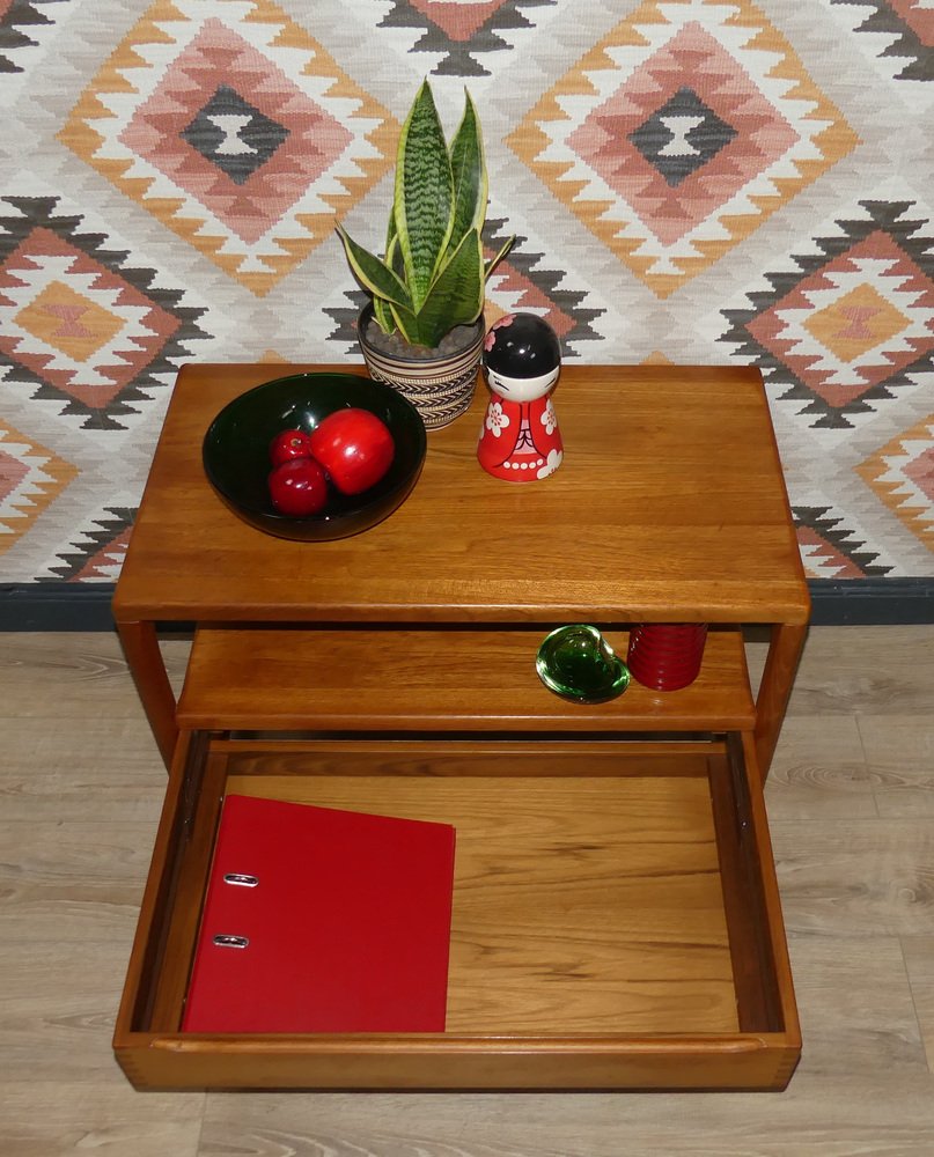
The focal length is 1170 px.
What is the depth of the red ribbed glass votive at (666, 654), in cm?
153.4
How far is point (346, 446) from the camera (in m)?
1.38
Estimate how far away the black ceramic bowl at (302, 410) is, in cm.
146.6
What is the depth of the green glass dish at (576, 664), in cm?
160.4
